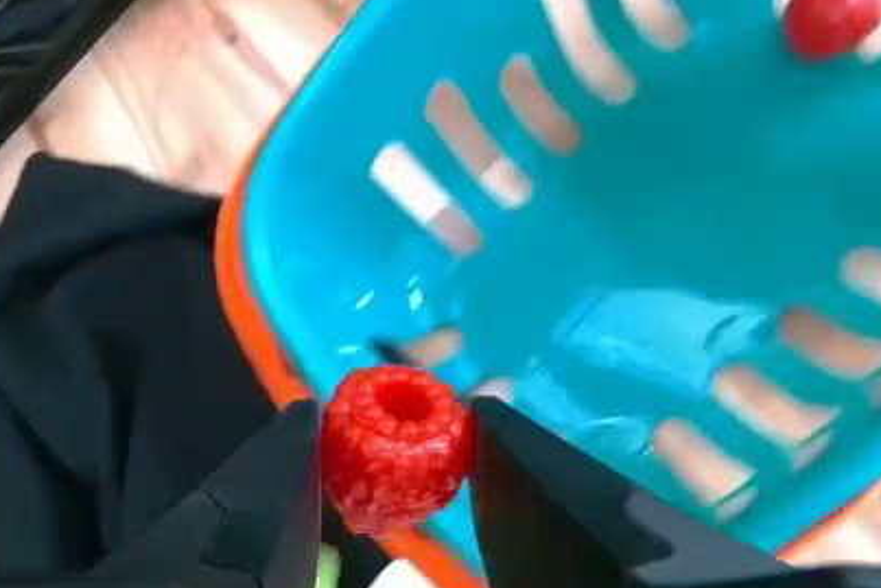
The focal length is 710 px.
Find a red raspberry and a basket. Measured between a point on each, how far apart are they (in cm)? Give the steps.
Red raspberry: pixel (396, 422), depth ≈ 10.2 cm
Basket: pixel (667, 228), depth ≈ 24.3 cm
Gap across the image ≈ 11.4 cm
Depth gap = 24.3 − 10.2 = 14.1 cm
Straight-line distance = √(gap across the image² + depth gap²) = √(11.4² + 14.1²) = 18.1 cm
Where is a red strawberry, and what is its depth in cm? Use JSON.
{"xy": [833, 12], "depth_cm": 21.9}
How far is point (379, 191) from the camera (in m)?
0.241
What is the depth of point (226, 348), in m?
0.289
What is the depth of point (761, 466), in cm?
21.8
